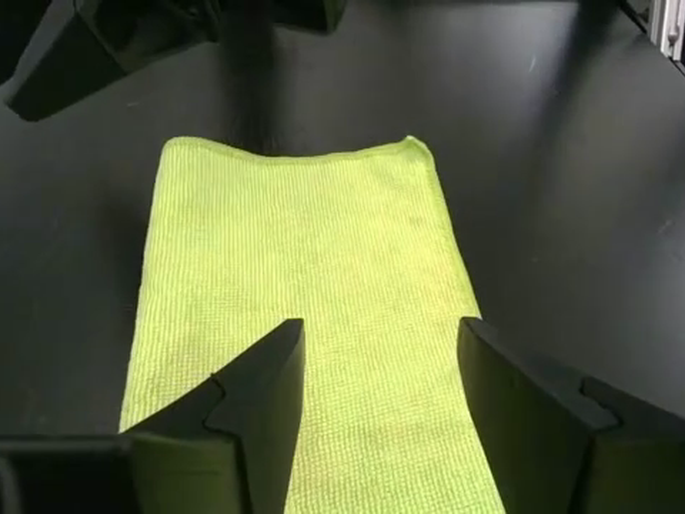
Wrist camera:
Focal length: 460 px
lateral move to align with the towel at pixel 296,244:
0.034m to the left
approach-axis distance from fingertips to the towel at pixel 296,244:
0.128m
